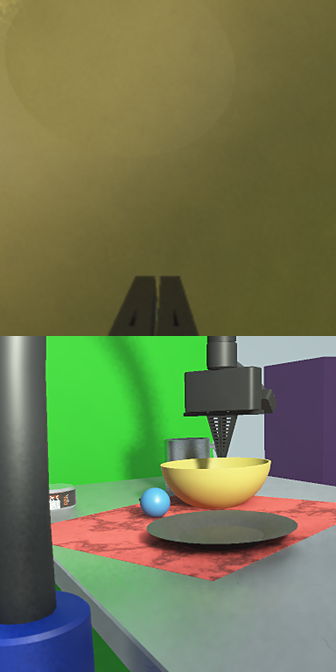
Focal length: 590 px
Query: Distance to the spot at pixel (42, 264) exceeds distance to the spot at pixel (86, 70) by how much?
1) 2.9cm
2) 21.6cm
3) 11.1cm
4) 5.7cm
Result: 1
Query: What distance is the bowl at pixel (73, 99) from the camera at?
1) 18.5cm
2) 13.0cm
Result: 1
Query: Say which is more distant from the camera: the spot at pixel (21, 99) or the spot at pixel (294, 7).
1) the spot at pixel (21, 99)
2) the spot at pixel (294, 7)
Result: 1
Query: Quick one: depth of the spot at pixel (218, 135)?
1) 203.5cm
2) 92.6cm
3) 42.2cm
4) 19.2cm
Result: 4
